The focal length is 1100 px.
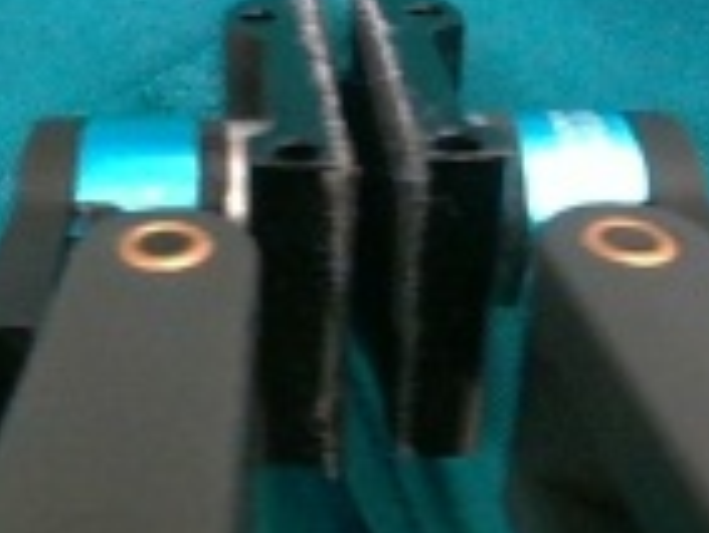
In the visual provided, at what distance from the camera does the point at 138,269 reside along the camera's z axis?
7.1 centimetres

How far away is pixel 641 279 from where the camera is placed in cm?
7.2

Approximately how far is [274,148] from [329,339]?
0.016 m

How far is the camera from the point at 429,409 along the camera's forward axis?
9.4cm

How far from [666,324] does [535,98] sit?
58 mm

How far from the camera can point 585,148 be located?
9.1 cm

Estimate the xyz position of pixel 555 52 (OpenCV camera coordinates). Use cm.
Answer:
(2.2, -2.4, 12.2)

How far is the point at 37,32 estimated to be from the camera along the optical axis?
0.418ft

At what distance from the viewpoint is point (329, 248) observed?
0.087 metres

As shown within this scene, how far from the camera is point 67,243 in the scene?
84 mm

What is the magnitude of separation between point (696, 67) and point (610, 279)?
0.209 ft

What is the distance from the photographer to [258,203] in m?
0.085

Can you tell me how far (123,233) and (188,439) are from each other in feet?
0.067

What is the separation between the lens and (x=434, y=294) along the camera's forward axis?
89mm

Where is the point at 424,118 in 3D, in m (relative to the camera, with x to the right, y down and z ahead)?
(0.006, -0.012, 0.089)

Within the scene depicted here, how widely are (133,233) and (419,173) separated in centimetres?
2.3

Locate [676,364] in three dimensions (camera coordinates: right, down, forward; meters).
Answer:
(0.018, 0.005, 0.066)
